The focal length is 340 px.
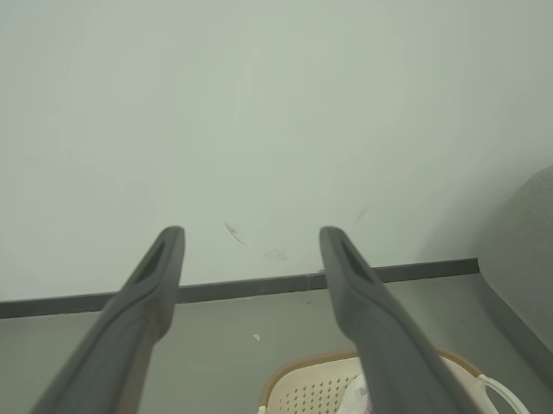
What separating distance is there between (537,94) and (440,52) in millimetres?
209

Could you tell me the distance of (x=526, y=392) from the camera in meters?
0.580

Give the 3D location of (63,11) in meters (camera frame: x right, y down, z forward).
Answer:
(-0.287, -0.265, 0.429)

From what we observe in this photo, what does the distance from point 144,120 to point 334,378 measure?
0.470m

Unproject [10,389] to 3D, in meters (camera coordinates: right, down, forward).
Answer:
(-0.441, 0.305, 0.543)

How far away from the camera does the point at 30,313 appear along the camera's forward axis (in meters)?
0.672

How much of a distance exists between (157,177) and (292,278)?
35.9 cm

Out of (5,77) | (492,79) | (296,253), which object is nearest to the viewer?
(5,77)

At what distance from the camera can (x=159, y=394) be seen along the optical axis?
0.557 meters

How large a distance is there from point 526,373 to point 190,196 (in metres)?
0.663

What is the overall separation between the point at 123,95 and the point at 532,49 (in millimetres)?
655

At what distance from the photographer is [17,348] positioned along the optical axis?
0.606 metres

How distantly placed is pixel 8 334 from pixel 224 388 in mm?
440

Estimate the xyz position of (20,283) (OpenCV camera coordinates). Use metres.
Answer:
(-0.515, 0.157, 0.663)

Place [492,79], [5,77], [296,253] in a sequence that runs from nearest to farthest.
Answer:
[5,77] → [492,79] → [296,253]

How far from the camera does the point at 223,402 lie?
1.807 feet

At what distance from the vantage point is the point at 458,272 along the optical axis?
2.660 feet

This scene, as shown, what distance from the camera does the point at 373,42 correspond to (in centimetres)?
51.1

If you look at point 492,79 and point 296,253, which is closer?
point 492,79

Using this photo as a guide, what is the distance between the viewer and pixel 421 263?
0.788 metres

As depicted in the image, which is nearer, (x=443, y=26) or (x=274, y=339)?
(x=443, y=26)

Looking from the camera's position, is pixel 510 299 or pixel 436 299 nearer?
pixel 510 299

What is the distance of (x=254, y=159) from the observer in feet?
1.934
